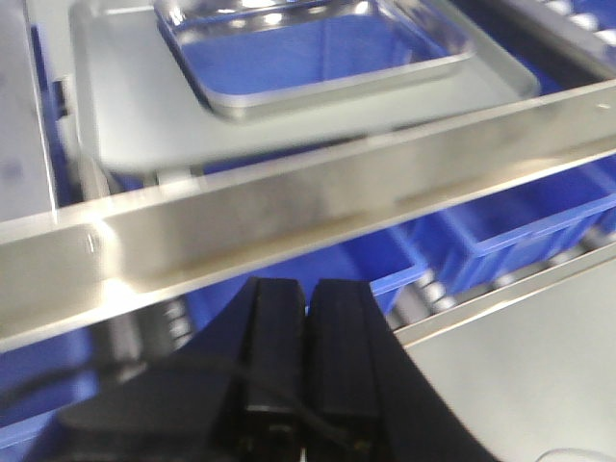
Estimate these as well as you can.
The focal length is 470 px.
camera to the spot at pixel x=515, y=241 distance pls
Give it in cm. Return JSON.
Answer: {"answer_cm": 79.7}
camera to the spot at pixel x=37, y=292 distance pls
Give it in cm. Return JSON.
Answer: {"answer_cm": 29.0}
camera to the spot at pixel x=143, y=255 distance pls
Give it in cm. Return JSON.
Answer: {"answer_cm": 29.2}
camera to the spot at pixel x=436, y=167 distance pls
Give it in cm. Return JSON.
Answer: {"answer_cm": 36.8}
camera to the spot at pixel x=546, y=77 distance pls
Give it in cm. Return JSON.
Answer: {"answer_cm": 43.0}
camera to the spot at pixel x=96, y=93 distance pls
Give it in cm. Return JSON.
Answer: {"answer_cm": 36.8}
